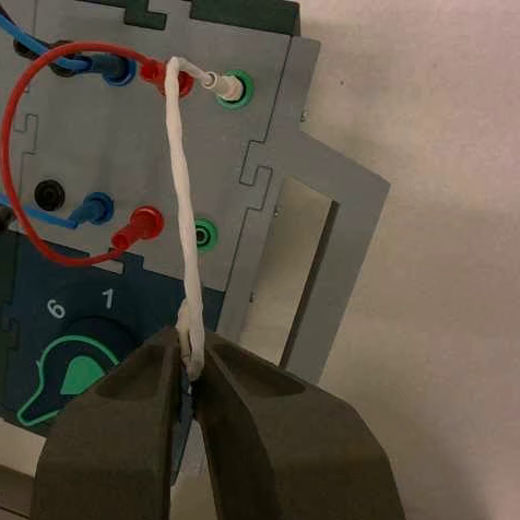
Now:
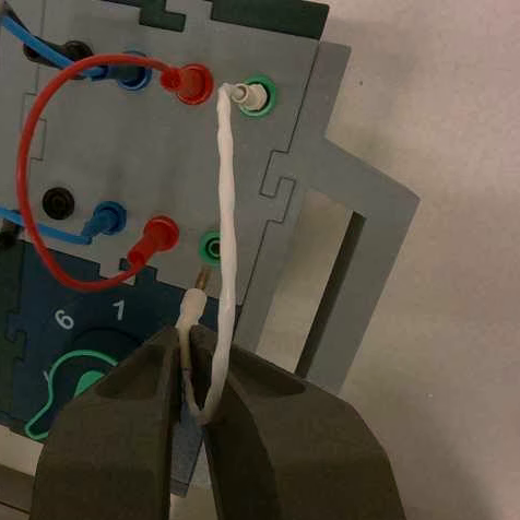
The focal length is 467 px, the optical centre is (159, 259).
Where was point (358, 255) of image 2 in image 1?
[334, 240]
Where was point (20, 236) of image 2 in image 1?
[12, 225]
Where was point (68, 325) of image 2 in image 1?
[59, 314]
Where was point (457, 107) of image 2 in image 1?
[434, 104]
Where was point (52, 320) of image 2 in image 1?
[44, 310]
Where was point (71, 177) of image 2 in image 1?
[61, 169]
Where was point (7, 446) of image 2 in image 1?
[4, 443]
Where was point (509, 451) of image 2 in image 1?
[497, 444]
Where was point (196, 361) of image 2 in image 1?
on the gripper
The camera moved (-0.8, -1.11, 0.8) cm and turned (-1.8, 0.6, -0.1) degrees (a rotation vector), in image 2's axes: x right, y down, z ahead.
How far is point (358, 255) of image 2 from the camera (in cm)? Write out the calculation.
Match in image 1: (334, 240)
Lens distortion: small
With the camera's turn undone = (334, 240) rotated by (1.8, -0.6, 0.1) degrees = (329, 226)
Disparity in x = 329 - 358 = -29 px
Pixels from centre = 329 - 159 = 170 px
Depth = (focal length * move right - pixels from centre * move ahead) / disparity = (467 * (-0.8) - 170 * 0.8) / (-29) = (-373.6 - 136) / (-29) = -509.6 / (-29) = 17.6 cm
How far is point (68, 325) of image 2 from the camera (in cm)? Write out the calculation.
Match in image 1: (59, 314)
Lens distortion: small
With the camera's turn undone = (59, 314) rotated by (1.8, -0.6, 0.1) degrees = (54, 299)
Disparity in y = 299 - 325 = -26 px
Pixels from centre = 299 - 259 = 40 px
Depth = (focal length * move down - pixels from centre * move ahead) / disparity = (467 * (-1.11) - 40 * 0.8) / (-26) = (-518.37 - 32) / (-26) = -550.37 / (-26) = 21.2 cm
